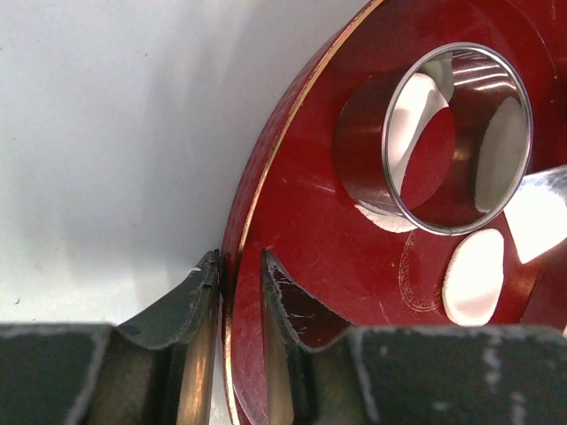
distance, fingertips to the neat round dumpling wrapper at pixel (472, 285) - 16.9 cm.
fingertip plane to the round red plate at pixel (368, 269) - 2.2 cm.
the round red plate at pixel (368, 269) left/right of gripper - Right.
